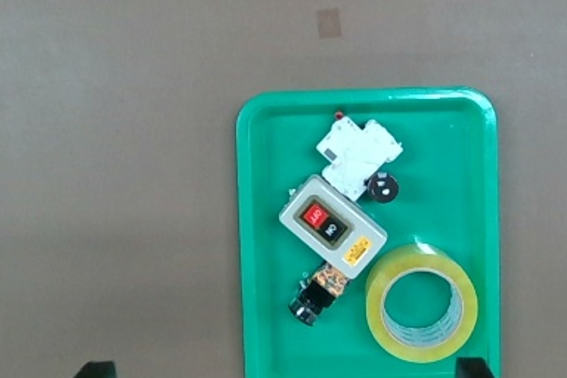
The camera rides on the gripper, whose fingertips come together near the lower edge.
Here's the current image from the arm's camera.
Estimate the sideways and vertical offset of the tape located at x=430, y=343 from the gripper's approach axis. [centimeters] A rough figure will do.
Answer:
right: 12; down: 16
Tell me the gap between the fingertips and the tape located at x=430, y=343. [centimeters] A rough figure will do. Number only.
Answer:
45
